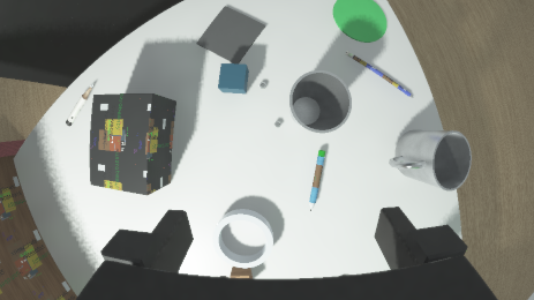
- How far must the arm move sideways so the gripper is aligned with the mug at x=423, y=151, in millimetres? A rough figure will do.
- Right by 195 mm.
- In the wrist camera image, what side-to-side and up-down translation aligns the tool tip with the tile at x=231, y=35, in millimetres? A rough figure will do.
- Left by 79 mm; up by 144 mm.
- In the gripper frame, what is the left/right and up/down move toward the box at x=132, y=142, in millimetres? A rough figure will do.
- Left by 195 mm; up by 6 mm.
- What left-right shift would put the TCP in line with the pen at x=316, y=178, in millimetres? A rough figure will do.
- Right by 51 mm.
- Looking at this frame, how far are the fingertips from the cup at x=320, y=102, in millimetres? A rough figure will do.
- Approximately 249 mm.
